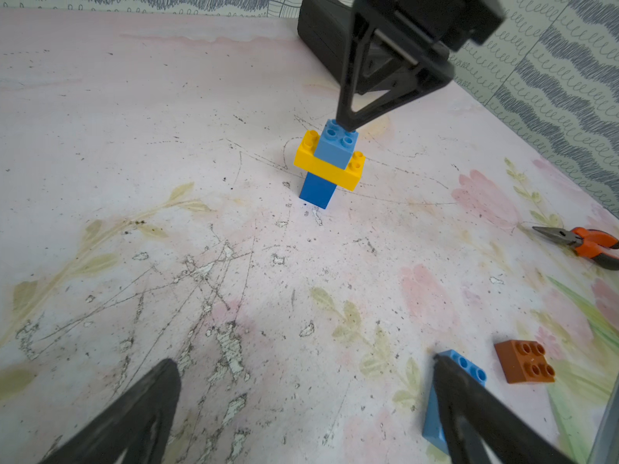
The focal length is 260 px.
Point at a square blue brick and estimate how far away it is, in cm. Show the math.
Position in the image: (335, 149)
Edges: (320, 136), (353, 151)
Span in pixels = sqrt((353 - 320)^2 + (151 - 136)^2) = 36 px
Actual span ≈ 3.2 cm
Depth = focal length * actual span / span in pixels = 260 * 3.2 / 36 = 23.1 cm
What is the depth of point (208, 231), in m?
0.237
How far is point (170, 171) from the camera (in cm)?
25.9
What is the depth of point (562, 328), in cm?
28.7
